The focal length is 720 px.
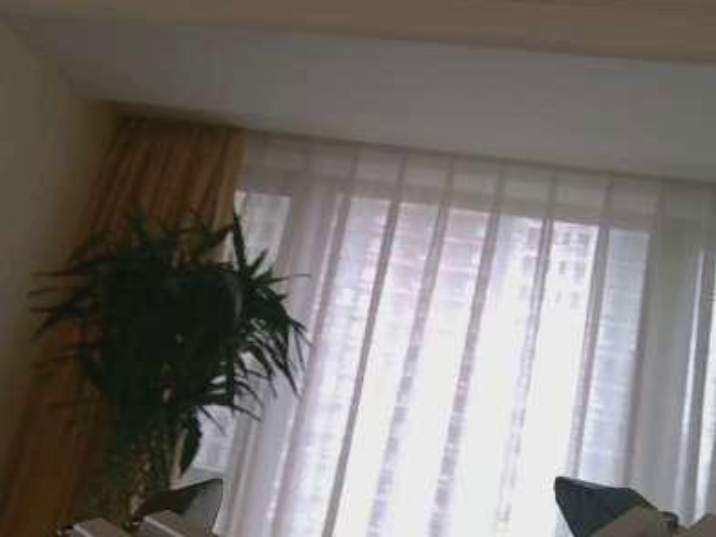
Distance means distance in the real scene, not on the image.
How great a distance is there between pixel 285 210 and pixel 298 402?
2.485ft

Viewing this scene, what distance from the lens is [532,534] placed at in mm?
2284

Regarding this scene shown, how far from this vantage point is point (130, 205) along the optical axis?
2685 mm

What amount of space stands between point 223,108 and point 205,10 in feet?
1.893

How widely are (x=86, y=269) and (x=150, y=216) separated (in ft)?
2.556

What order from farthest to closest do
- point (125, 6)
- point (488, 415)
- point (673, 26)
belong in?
point (488, 415) > point (125, 6) > point (673, 26)

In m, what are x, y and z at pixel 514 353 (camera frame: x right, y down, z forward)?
(0.540, 0.296, 2.481)

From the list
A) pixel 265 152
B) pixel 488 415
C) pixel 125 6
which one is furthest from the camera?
pixel 265 152

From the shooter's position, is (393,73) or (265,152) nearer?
(393,73)

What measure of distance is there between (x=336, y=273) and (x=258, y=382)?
0.496 m

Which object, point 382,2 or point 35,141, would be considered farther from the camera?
point 35,141

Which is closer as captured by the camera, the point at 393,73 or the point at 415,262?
the point at 393,73

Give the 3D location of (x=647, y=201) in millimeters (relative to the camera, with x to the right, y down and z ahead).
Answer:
(1029, -234, 2585)

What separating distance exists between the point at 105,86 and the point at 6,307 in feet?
2.736

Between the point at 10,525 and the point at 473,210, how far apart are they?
1.975 m

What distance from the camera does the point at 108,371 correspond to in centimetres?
183.5

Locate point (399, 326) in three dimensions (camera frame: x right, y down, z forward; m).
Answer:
(0.147, 0.208, 2.576)

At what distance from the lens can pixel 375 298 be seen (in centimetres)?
261.9

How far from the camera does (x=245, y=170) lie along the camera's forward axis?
2871mm

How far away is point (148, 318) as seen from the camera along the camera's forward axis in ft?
5.931

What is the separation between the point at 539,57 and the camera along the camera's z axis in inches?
73.31

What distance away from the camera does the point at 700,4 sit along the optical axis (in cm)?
176.8

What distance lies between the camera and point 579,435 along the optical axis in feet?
7.757
